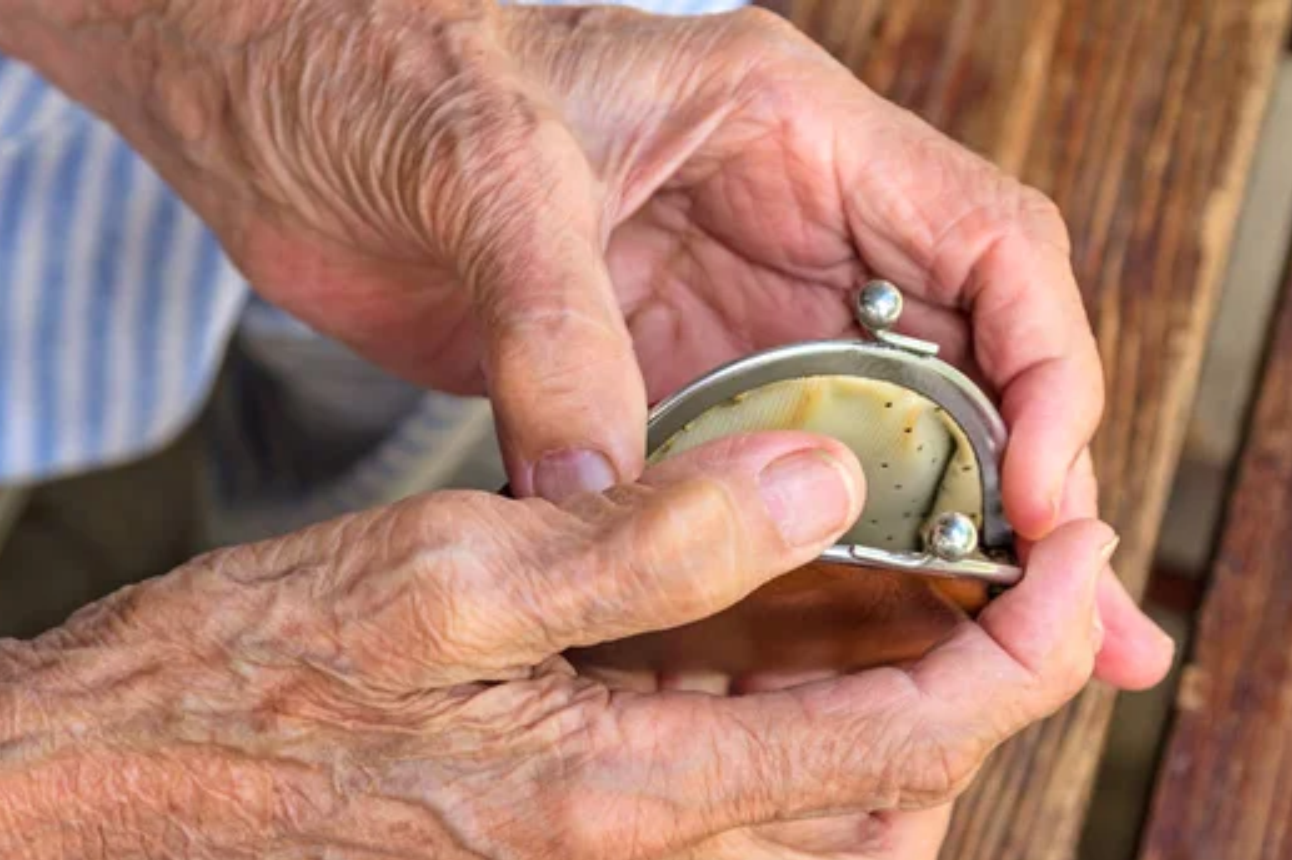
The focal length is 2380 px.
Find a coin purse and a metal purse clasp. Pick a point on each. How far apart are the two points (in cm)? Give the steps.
Coin purse: pixel (903, 511), depth ≈ 36.2 cm
Metal purse clasp: pixel (913, 381), depth ≈ 34.9 cm
Offset in the image plane ≈ 1.9 cm
Depth offset = 36.2 - 34.9 = 1.3 cm
Total distance = √(offset in the image plane² + depth offset²) = √(1.9² + 1.3²) = 2.3 cm
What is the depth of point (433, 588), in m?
0.31
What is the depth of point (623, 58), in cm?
39.2
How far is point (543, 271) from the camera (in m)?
0.35
